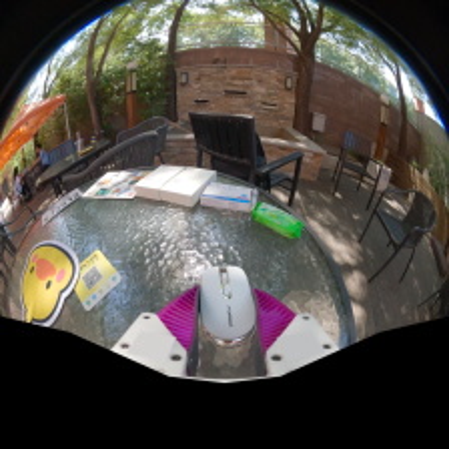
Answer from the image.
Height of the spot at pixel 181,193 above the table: 2.3 cm.
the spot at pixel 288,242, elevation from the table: 0.0 cm.
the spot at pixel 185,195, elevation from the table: 2.1 cm.
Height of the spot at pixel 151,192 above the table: 1.6 cm.
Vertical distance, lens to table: 19.5 cm.
